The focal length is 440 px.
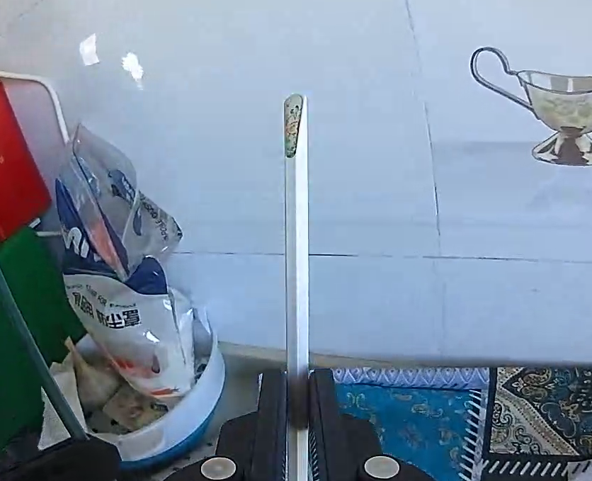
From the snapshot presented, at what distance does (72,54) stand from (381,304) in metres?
0.365

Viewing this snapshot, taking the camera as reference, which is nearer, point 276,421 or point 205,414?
point 276,421

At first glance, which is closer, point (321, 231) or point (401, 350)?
point (321, 231)

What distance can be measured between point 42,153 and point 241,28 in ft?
0.958

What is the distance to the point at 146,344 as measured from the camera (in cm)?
34.6

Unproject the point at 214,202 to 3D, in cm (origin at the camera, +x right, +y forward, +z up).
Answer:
(-7.2, 38.3, 3.4)

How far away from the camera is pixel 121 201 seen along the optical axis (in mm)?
306

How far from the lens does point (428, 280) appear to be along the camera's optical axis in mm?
347

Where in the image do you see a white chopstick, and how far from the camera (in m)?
(296, 302), 0.122 m

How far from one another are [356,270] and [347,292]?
0.028 m

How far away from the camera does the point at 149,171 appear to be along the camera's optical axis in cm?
38.8

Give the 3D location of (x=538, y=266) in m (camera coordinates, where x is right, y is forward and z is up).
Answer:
(0.187, 0.299, -0.017)

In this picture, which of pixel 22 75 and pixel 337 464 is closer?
pixel 337 464

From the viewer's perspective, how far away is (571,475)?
0.289m

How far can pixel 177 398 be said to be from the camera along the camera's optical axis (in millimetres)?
367

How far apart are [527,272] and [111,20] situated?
0.391m

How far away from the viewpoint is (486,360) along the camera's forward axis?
0.368 meters

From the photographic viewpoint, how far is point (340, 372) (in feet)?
1.323
